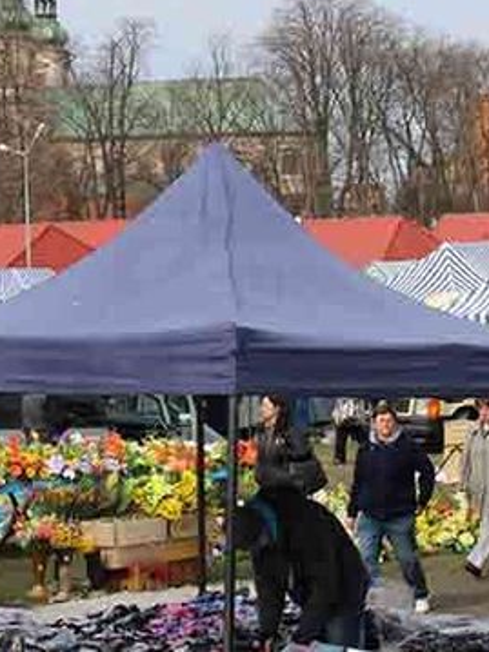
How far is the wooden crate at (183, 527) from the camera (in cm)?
1576.6
